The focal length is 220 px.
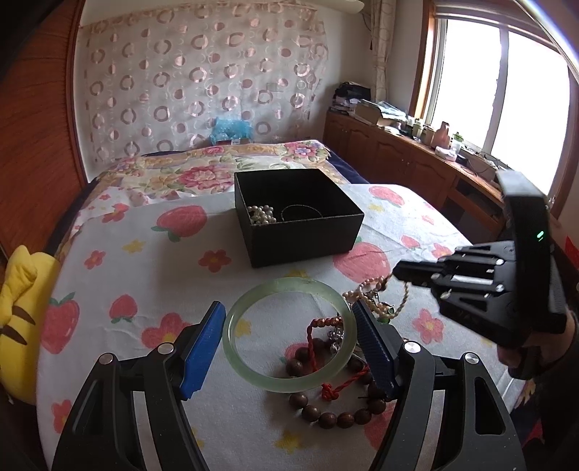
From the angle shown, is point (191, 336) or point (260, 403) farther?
point (260, 403)

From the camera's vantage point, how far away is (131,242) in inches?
9.65

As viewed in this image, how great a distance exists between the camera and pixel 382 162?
5.105ft

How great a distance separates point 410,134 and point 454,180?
2.368 feet

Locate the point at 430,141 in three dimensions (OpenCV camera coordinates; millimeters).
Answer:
(1101, -815, 1336)

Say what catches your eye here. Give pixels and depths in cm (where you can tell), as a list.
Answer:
- jade bangle (287, 335)
- pearl strand (376, 295)
- desk (144, 275): 21.0 cm
- black box (298, 213): 31.4 cm

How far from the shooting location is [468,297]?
12.5 cm

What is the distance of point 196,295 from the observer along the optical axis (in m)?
0.204

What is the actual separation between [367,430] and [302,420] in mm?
54

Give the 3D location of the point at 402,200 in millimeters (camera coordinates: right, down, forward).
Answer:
(237, -95, 415)

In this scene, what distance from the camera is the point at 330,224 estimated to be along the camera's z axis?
0.230m

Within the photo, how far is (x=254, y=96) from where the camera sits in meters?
1.702

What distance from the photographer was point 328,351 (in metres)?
0.171

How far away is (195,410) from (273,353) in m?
0.082

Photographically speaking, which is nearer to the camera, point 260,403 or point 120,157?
point 260,403

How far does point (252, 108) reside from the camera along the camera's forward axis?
177.9cm

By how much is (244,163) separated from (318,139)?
138.3cm

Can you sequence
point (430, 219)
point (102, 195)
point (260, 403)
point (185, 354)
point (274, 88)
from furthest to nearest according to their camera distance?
point (274, 88)
point (102, 195)
point (430, 219)
point (260, 403)
point (185, 354)
